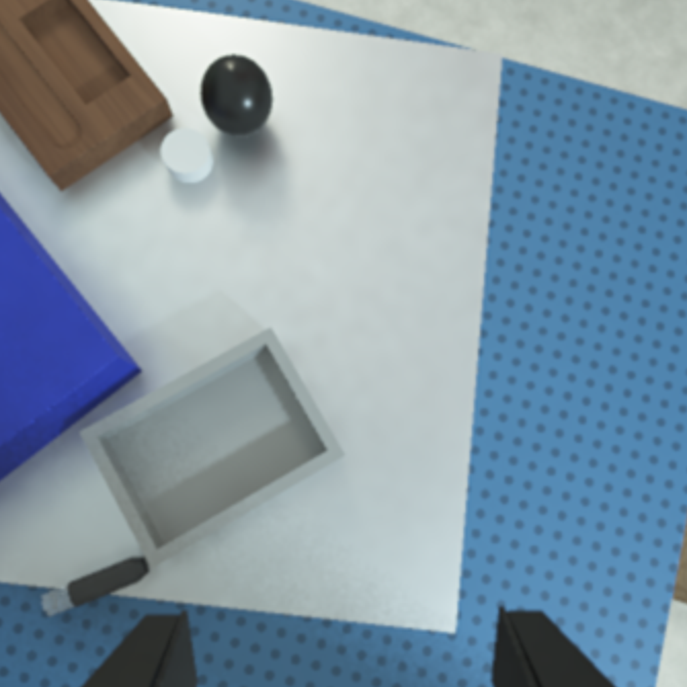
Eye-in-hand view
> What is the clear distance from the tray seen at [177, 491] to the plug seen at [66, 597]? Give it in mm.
6 millimetres
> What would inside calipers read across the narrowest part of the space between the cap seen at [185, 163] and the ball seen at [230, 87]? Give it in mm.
8 millimetres
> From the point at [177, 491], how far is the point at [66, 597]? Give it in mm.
78 millimetres
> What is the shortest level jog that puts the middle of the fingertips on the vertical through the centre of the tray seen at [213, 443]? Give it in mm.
70 millimetres
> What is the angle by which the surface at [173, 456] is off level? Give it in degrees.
0°
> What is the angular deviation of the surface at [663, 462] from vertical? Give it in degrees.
90°
